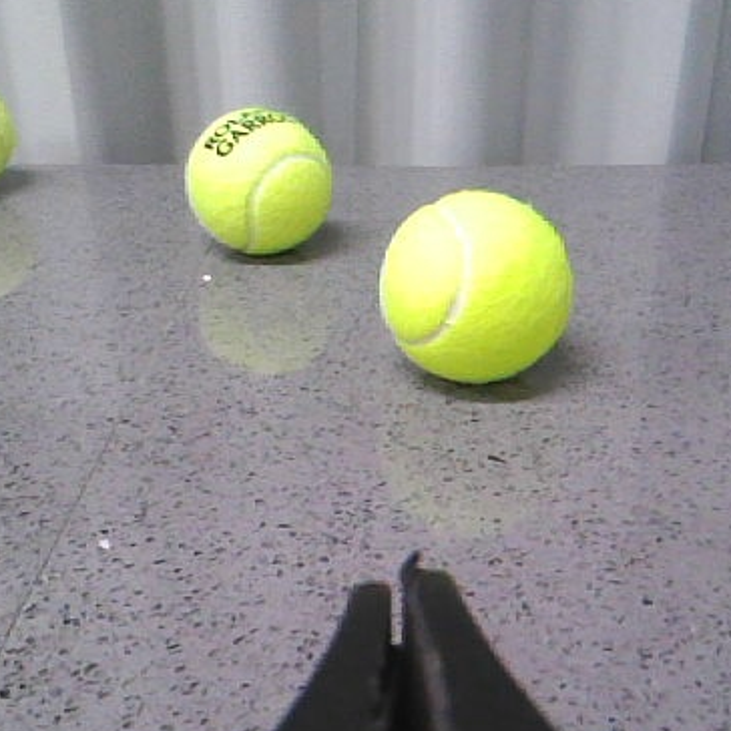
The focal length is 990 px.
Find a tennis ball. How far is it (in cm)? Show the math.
Pixel: (260, 177)
Endpoints: (185, 181), (330, 181)
Size in the image = 330 - 185 = 145 px
Actual size: about 6.7 cm
Depth = focal length * actual size / size in the image = 990 * 6.7 / 145 = 45.7 cm
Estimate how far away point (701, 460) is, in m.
0.308
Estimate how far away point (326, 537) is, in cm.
26.9
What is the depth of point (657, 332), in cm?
39.7
